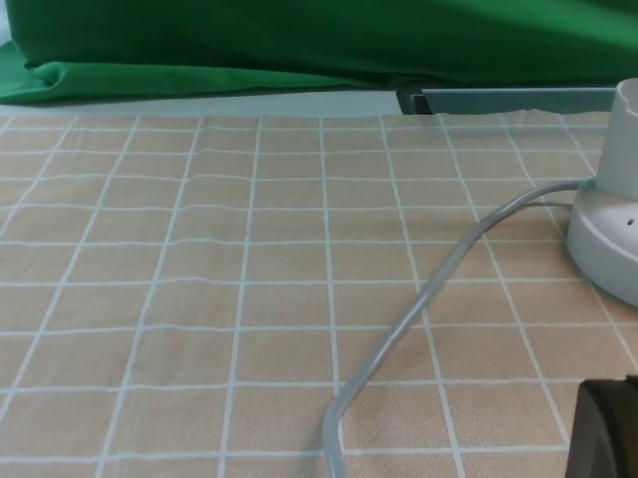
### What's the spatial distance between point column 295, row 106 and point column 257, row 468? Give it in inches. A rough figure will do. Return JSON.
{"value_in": 14}

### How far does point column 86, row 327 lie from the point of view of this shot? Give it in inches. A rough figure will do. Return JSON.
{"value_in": 14}

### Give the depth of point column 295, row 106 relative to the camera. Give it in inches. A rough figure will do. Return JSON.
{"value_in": 23}

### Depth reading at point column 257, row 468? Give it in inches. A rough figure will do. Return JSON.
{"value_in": 11}

